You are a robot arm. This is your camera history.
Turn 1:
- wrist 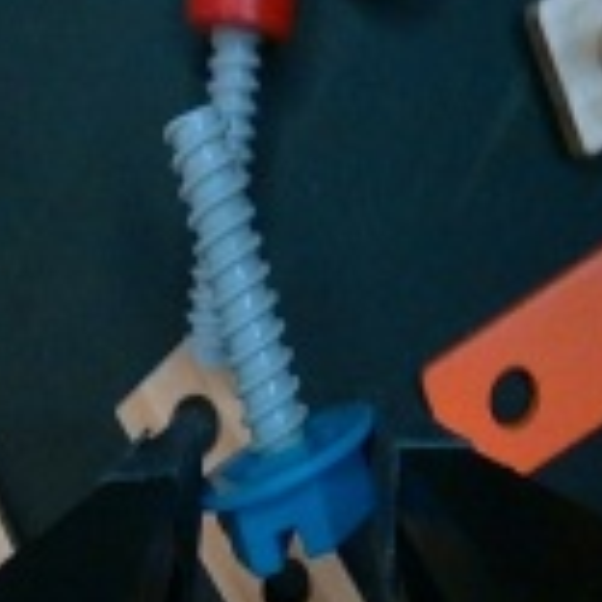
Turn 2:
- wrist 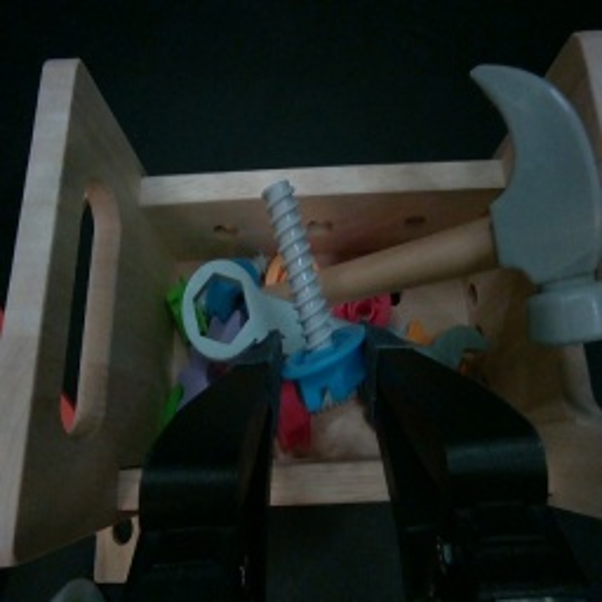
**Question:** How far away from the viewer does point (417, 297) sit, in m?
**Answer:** 0.235 m

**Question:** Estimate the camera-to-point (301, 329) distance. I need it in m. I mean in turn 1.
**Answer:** 0.168 m

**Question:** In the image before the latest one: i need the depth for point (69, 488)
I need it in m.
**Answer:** 0.169 m

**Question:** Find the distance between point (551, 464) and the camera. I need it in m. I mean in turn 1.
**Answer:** 0.172 m

